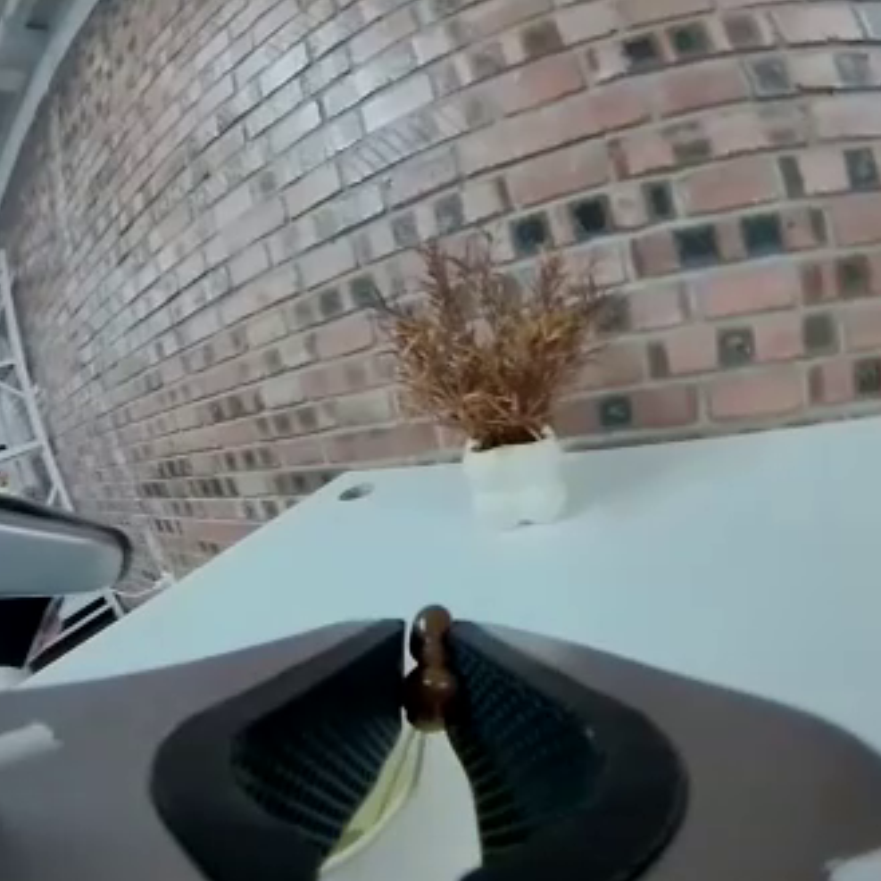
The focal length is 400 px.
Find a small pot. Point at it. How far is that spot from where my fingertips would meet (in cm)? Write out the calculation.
Where the fingertips would meet: at (404, 620), depth: about 10.7 cm
Small pot: at (515, 480), depth: about 35.2 cm
Forward = object depth - fingertip depth = 35.2 - 10.7 = 24.5 cm
Right of the fingertips: about 8.3 cm
Down from the fingertips: about -0.9 cm
Distance = sqrt(forward^2 + right^2 + down^2) = sqrt(24.5^2 + 8.3^2 + (-0.9)^2) = 25.9 cm
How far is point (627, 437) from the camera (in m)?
0.482
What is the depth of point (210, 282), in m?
0.730
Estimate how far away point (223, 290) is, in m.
0.720
